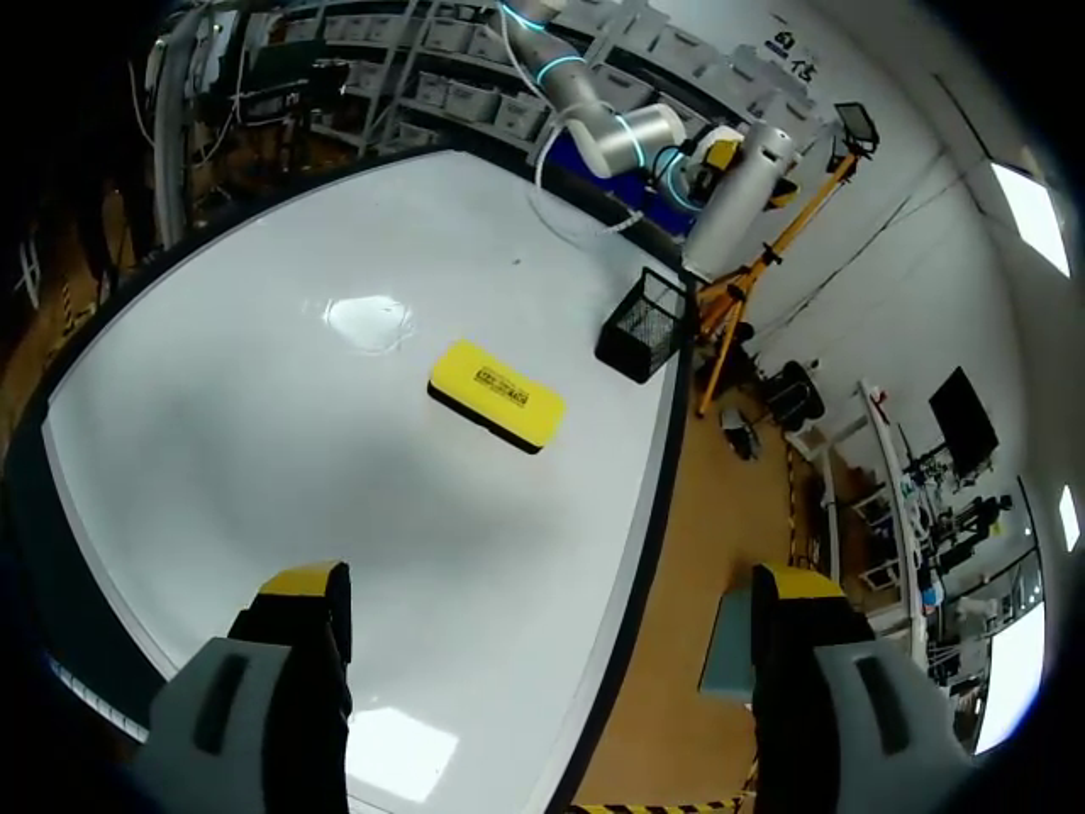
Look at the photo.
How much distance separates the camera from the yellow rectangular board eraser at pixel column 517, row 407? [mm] 280 millimetres
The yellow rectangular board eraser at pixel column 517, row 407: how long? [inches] 4.3 inches
